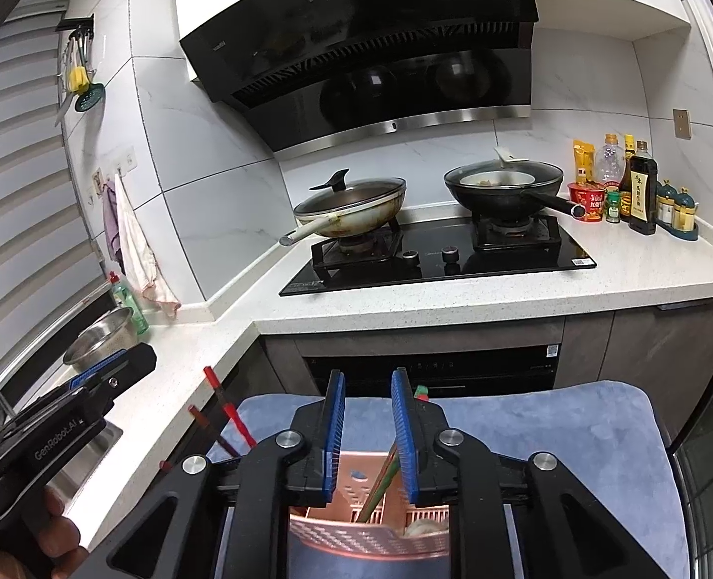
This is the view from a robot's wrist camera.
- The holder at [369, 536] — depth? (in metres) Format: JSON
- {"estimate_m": 0.189}
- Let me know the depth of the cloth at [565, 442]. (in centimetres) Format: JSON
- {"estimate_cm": 29.1}
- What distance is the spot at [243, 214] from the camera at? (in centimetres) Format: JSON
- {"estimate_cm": 90.3}
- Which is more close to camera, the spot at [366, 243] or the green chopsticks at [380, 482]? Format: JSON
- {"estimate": "green chopsticks at [380, 482]"}
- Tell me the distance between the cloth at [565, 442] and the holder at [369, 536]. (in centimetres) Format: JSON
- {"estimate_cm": 27.6}
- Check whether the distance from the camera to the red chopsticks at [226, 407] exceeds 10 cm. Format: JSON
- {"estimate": true}
